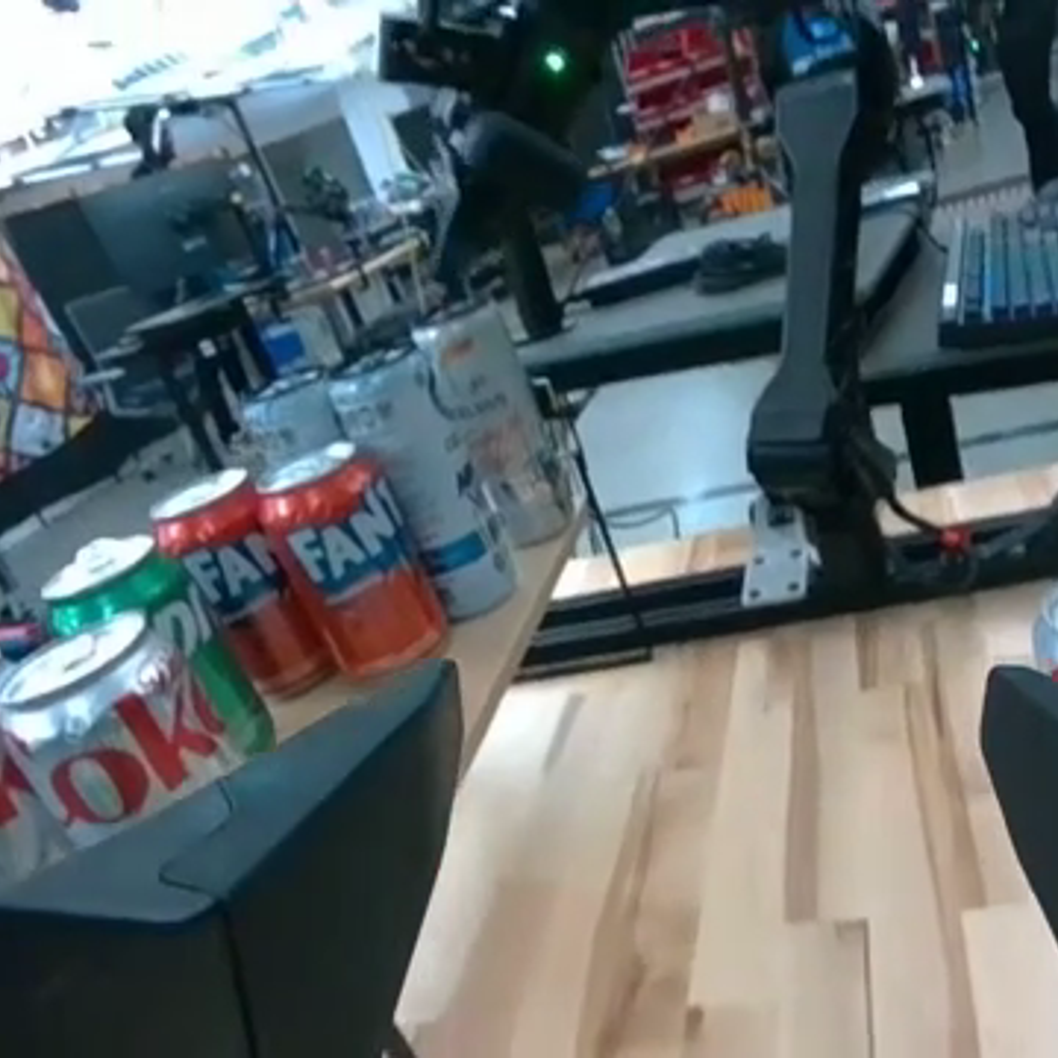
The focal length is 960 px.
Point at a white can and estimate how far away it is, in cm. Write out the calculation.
Pixel: (462, 339)
Endpoints: (449, 309), (552, 537)
Span in pixels = √((552 - 449)² + (537 - 309)²) = 250 px
True span ≈ 15.5 cm
Depth = focal length × true span / span in pixels = 960 × 15.5 / 250 = 59.5 cm
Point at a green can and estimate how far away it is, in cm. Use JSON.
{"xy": [121, 577], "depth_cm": 43.0}
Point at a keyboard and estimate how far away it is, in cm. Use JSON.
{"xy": [1018, 274], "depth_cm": 100.7}
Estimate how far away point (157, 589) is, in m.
0.438
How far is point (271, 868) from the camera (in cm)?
6.3
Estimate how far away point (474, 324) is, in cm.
55.8
